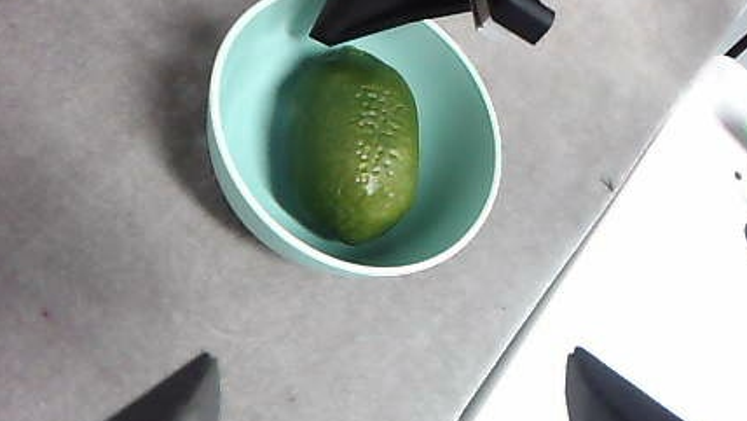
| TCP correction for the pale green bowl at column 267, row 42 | 5.4 cm to the left, 1.1 cm up |
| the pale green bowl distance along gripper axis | 22.2 cm |
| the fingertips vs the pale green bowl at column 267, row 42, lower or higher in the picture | lower |
